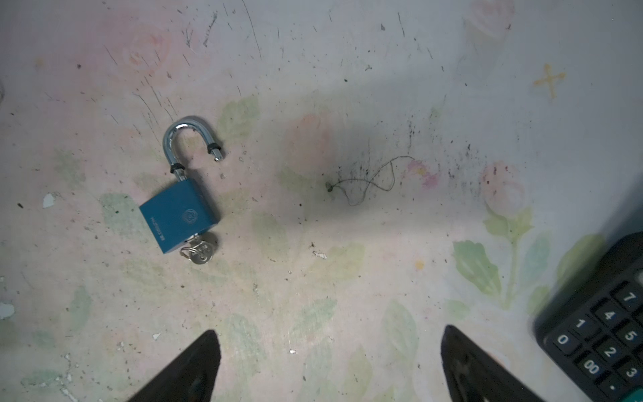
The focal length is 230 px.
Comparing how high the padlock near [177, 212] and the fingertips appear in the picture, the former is higher.
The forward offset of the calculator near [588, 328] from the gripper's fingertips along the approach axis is 5 cm.
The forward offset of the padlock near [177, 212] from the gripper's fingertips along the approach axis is 9 cm.
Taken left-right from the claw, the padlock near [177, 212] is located 11 cm to the left.
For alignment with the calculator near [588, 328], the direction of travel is right.
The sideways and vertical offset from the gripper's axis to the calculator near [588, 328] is 20 cm to the right and 6 cm down.
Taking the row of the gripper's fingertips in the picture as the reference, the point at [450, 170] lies above it.
